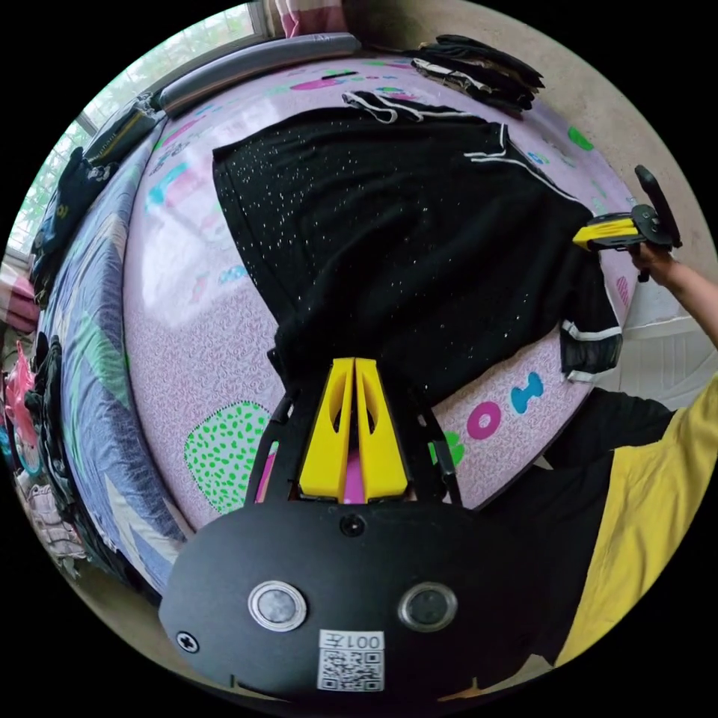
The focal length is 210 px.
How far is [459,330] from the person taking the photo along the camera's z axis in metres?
0.202

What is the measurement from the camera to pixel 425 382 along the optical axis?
19.7cm

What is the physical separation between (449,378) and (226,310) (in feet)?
0.828

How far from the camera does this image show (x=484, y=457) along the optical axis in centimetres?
19.6

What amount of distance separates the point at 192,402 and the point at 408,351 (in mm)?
253

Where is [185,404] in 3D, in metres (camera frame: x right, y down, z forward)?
(-0.215, 0.049, 0.200)

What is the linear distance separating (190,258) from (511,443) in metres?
0.479

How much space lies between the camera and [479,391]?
0.660 ft

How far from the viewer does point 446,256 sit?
198mm

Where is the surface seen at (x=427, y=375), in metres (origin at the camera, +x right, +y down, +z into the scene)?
(0.063, 0.010, 0.199)

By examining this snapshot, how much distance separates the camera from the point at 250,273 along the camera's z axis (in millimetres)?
210

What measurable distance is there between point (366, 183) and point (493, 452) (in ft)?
1.170

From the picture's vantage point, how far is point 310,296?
0.200 m

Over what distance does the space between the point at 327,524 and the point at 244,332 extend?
0.213 meters

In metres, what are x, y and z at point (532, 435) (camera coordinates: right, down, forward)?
(0.208, 0.086, 0.198)

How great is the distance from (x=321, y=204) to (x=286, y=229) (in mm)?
54

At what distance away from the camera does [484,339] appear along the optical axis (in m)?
0.199

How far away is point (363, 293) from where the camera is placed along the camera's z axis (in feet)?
0.671
